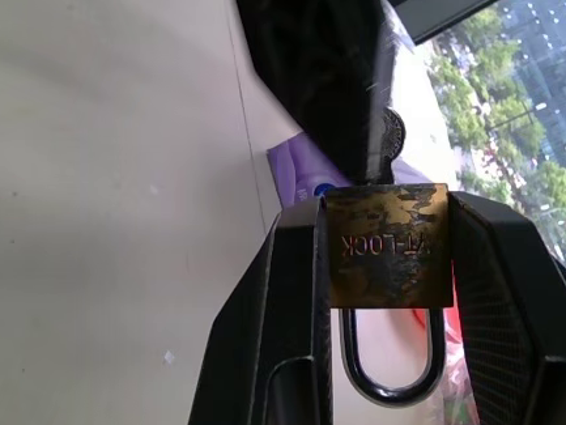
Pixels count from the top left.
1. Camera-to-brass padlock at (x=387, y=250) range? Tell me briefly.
The brass padlock at (x=387, y=250) sits 3.7 in from the camera.
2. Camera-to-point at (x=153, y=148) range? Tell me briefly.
The point at (x=153, y=148) sits 11.9 in from the camera.
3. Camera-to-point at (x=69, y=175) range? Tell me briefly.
The point at (x=69, y=175) sits 9.7 in from the camera.
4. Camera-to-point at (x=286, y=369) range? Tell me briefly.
The point at (x=286, y=369) sits 2.4 in from the camera.
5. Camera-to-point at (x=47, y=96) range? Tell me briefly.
The point at (x=47, y=96) sits 10.0 in from the camera.
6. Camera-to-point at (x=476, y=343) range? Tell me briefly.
The point at (x=476, y=343) sits 3.1 in from the camera.
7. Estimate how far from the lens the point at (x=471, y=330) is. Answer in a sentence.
The point at (x=471, y=330) appears at a camera distance of 3.3 in.
